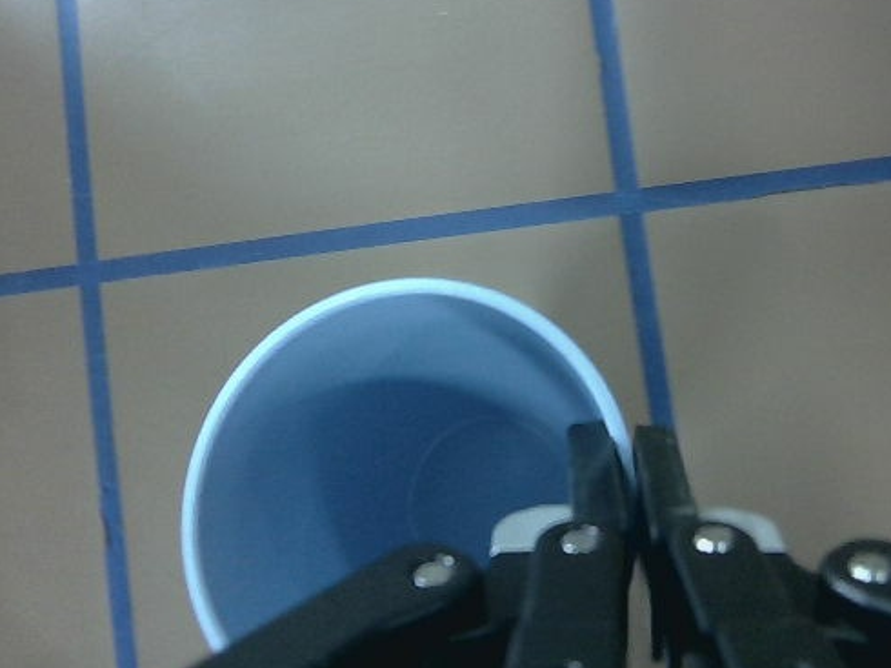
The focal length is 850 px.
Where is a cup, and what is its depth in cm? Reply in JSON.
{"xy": [400, 415], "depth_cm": 22.9}
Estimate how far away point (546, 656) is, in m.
0.085
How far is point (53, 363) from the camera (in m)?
0.371
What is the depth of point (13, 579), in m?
0.368
